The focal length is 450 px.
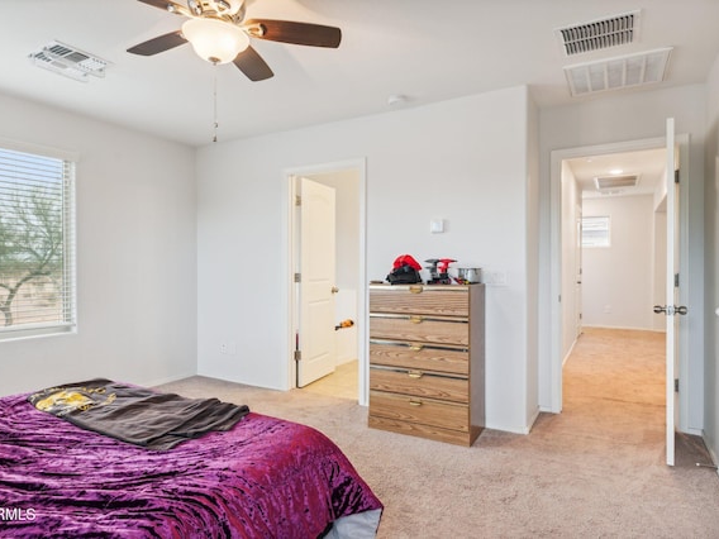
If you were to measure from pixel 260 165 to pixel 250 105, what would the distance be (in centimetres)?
89

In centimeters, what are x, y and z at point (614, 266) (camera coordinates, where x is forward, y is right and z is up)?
(850, 478, 6)

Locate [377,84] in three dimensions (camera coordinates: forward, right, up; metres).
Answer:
(3.12, 0.13, 1.29)

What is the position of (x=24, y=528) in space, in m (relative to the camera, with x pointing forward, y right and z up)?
(1.09, -0.83, -0.64)

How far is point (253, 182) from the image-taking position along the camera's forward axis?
4437mm

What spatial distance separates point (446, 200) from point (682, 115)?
172 centimetres

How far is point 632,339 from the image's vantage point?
721cm

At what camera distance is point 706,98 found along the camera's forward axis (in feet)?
10.1

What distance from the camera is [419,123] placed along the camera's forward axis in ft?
11.7

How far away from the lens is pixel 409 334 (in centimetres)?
314

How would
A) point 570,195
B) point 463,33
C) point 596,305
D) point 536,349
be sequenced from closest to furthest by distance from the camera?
1. point 463,33
2. point 536,349
3. point 570,195
4. point 596,305

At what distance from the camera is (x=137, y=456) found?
1520 mm

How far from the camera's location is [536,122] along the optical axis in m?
3.55

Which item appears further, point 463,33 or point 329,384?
point 329,384

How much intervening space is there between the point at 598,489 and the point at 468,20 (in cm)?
256

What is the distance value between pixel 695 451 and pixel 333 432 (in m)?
2.36

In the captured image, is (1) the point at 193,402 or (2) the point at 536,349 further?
(2) the point at 536,349

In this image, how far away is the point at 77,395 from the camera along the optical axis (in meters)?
2.13

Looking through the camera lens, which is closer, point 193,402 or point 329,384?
point 193,402

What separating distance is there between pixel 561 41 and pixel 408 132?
132cm

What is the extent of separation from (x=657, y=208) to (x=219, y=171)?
6.98 meters

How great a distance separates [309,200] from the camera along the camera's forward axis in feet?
14.7

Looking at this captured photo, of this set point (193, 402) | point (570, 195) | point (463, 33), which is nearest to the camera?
point (193, 402)
